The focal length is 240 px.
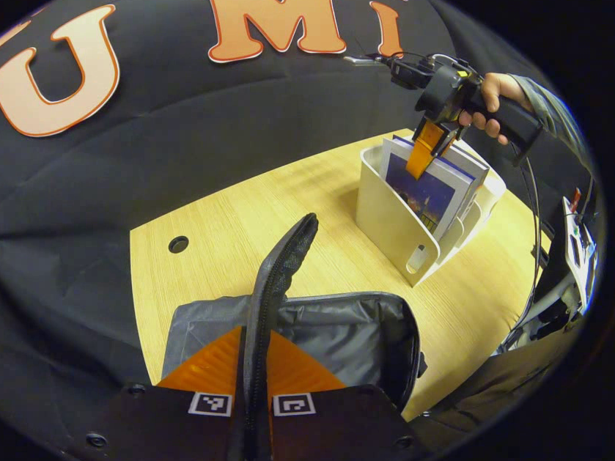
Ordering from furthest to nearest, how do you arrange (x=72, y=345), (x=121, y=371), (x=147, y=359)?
(x=121, y=371)
(x=72, y=345)
(x=147, y=359)

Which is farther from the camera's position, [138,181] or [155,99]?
[138,181]

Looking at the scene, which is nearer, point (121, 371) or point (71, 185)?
point (71, 185)

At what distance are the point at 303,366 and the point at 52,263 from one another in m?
0.83

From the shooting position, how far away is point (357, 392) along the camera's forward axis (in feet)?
0.23

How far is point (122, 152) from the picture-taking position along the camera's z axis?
386 millimetres

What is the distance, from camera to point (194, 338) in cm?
33.6

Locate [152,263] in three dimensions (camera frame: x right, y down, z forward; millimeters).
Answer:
(-380, 95, 485)

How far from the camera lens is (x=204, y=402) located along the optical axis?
54 mm

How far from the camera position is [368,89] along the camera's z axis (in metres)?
0.64

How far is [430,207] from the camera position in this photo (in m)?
0.37

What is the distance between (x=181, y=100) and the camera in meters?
0.38

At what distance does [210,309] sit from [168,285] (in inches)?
5.87

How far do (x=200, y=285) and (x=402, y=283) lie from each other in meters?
0.43

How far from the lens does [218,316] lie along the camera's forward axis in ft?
1.22

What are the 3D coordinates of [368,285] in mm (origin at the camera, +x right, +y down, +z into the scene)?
(128, 123, 456)

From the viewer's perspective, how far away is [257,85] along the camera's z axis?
0.45 meters

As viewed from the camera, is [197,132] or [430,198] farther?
[197,132]

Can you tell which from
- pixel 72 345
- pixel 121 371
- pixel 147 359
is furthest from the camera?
pixel 121 371

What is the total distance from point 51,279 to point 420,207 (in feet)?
3.31

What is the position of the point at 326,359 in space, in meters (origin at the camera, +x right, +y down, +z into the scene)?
(0.042, 0.219, 0.308)

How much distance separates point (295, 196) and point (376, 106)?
506 millimetres

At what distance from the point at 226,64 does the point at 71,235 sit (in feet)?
2.23
